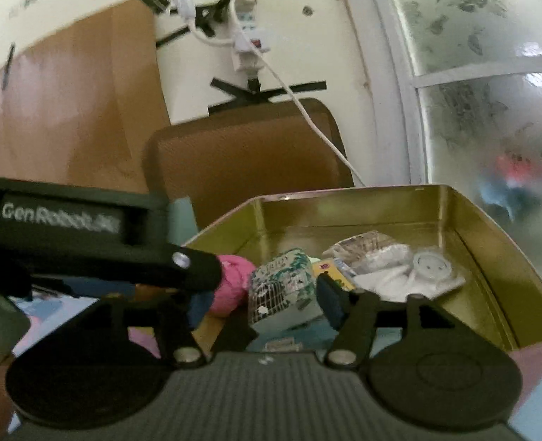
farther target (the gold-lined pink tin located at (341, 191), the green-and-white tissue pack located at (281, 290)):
The gold-lined pink tin
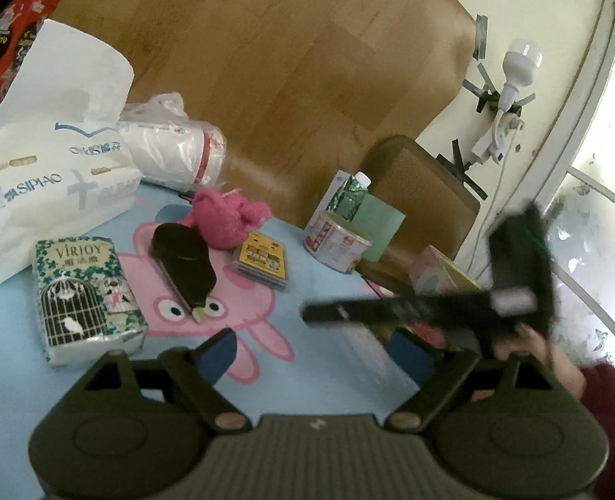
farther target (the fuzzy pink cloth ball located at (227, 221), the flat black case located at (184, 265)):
The fuzzy pink cloth ball
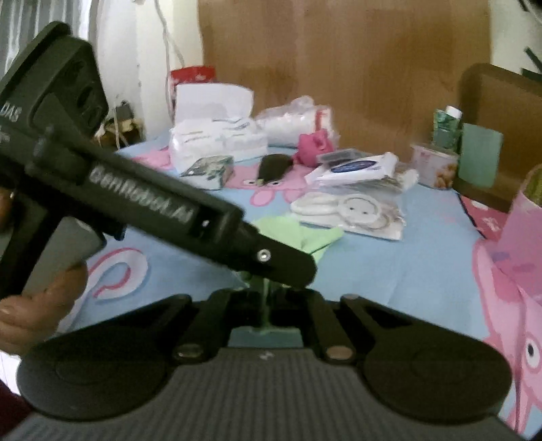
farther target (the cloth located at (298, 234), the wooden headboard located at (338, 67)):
The wooden headboard
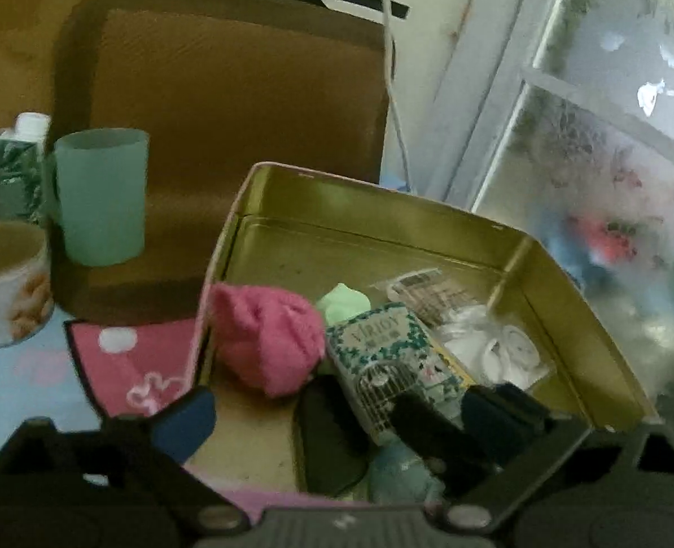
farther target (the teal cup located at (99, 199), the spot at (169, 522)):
The teal cup located at (99, 199)
